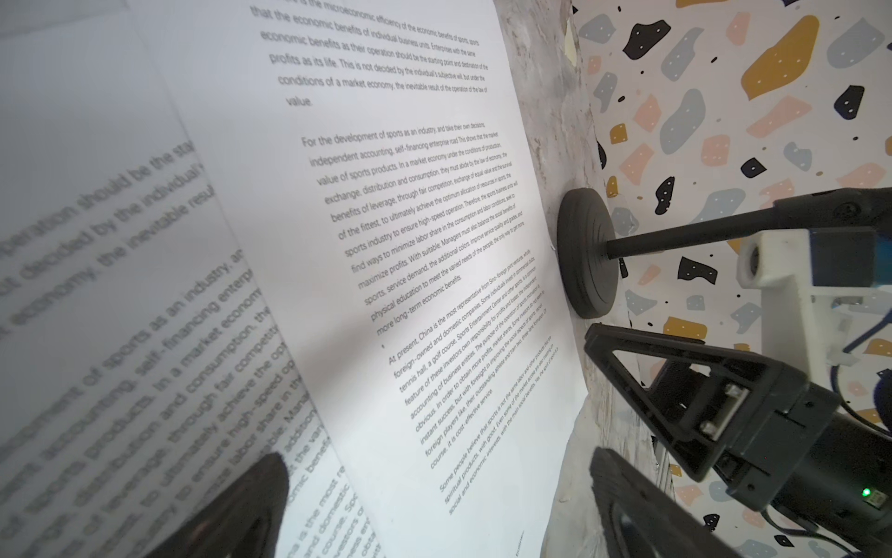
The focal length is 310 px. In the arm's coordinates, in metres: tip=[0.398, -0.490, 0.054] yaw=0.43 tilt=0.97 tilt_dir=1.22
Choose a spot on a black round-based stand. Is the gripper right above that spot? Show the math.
Black round-based stand: pixel (590, 272)
Spot straight below the gripper: (370, 449)
Gap right in the picture ≈ 0.200 m
Gap up in the picture ≈ 0.092 m
Picture right, in the arm's axes = (cos(yaw), sin(yaw)) = (cos(0.43), sin(0.43)) = (0.909, 0.417)
Picture up, in the arm's axes = (-sin(yaw), cos(yaw)) = (-0.417, 0.909)
Move = gap right × picture right + gap up × picture up = 0.200 × (0.909, 0.417) + 0.092 × (-0.417, 0.909) = (0.143, 0.167) m
New position = tip + move = (0.398, -0.490) + (0.143, 0.167) = (0.541, -0.323) m
Distance to move = √(0.143² + 0.167²) = 0.220 m
Lined up (within 0.02 m)? 0.220 ≥ 0.02, so no
